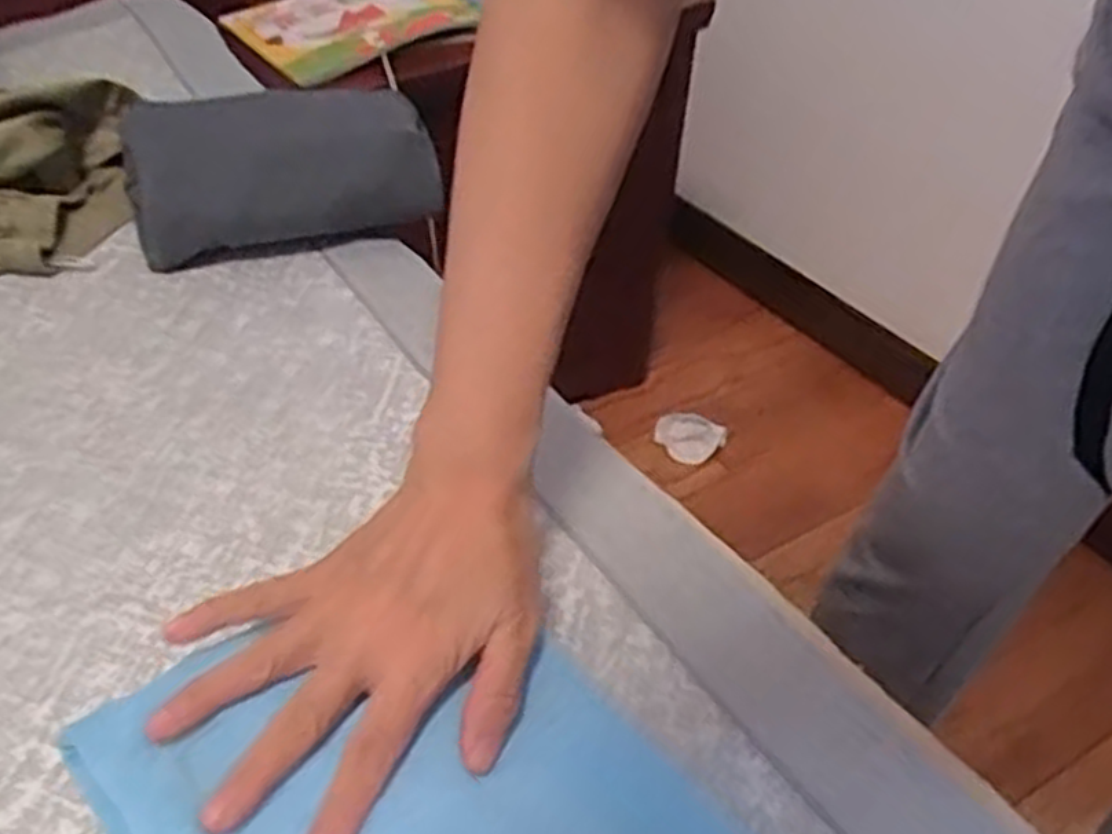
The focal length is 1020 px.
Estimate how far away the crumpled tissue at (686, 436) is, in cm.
134.9
